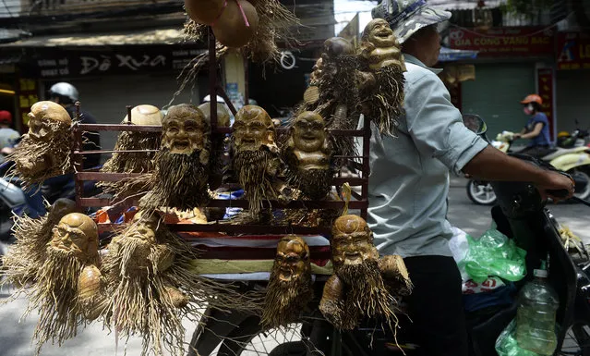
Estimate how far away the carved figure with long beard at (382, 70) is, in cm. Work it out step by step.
Edge pixels: (380, 18), (385, 135)
Real span ≈ 37.7 cm
Span in the image = sqrt((385 - 380)^2 + (135 - 18)^2) = 117 px
Focal length ≈ 490 px
Depth = focal length * real span / span in the image = 490 * 37.7 / 117 = 157.9 cm
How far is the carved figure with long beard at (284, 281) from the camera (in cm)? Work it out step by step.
Edge pixels: (298, 235), (280, 326)
Real span ≈ 28.4 cm
Span in the image = sqrt((298 - 280)^2 + (326 - 235)^2) = 93 px
Depth = focal length * real span / span in the image = 490 * 28.4 / 93 = 149.6 cm
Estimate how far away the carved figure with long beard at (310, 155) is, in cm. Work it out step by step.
Edge pixels: (304, 110), (313, 200)
Real span ≈ 27.3 cm
Span in the image = sqrt((313 - 304)^2 + (200 - 110)^2) = 90 px
Depth = focal length * real span / span in the image = 490 * 27.3 / 90 = 148.6 cm
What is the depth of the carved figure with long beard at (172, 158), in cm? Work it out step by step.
Edge pixels: (185, 103), (180, 210)
Real span ≈ 32.4 cm
Span in the image = sqrt((185 - 180)^2 + (210 - 103)^2) = 107 px
Depth = focal length * real span / span in the image = 490 * 32.4 / 107 = 148.4 cm
